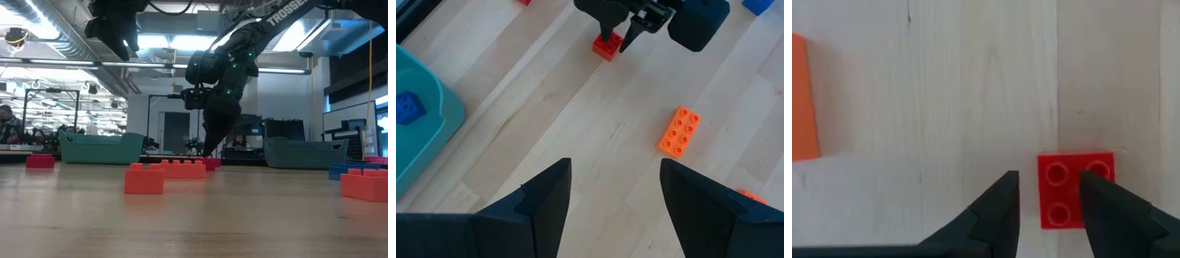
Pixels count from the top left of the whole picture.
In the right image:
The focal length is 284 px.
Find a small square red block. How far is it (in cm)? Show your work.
Position in the image: (1076, 189)
Edge pixels: (1075, 153), (1077, 228)
Span in pixels = sqrt((1077 - 1075)**2 + (228 - 153)**2) = 75 px
Real span ~ 3.1 cm
Depth = focal length * real span / span in pixels = 284 * 3.1 / 75 = 11.7 cm
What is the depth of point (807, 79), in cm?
14.4
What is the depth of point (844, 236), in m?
0.147
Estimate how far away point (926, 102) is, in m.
0.141
